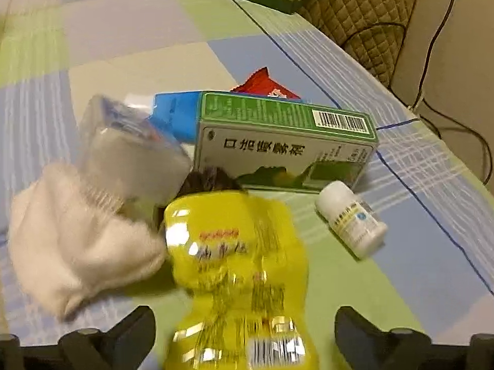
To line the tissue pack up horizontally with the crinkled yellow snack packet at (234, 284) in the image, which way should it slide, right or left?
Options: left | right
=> right
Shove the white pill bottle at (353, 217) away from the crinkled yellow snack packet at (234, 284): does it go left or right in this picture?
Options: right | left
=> right
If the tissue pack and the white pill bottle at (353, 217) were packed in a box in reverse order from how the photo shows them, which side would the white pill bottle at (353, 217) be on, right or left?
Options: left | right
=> left
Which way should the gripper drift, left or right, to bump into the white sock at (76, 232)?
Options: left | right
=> left
